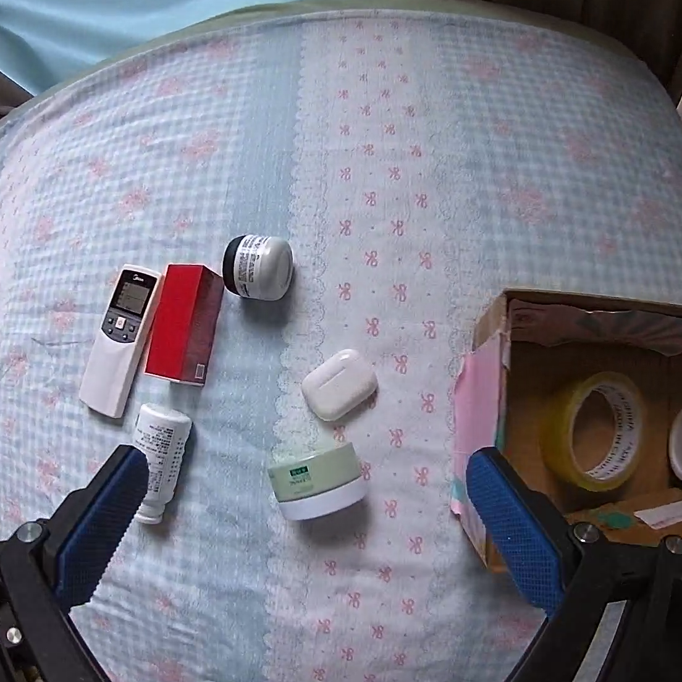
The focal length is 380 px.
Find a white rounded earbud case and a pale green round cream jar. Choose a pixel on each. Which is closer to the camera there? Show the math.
White rounded earbud case: at (338, 385), depth ≈ 30.3 cm
Pale green round cream jar: at (317, 480), depth ≈ 24.6 cm
Compare the depths: 24.6 < 30.3
Closer to the camera: pale green round cream jar
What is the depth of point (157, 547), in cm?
31.8
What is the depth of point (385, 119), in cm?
34.8
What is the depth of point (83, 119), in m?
0.467
